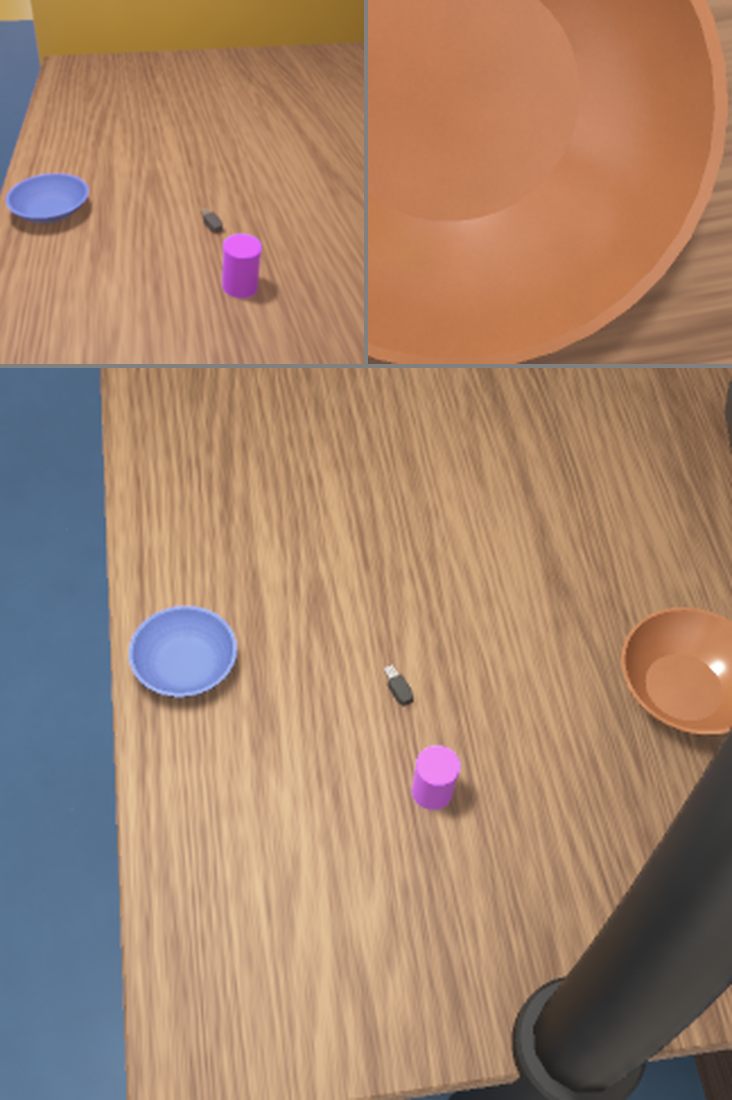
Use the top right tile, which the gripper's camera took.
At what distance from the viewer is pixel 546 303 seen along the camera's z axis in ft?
0.964

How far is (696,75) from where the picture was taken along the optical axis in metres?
0.280

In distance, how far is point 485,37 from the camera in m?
0.295

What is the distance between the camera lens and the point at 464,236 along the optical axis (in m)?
0.305

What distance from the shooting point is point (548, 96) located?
0.988 feet

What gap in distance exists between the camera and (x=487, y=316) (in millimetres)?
294

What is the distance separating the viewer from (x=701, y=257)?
0.322 metres
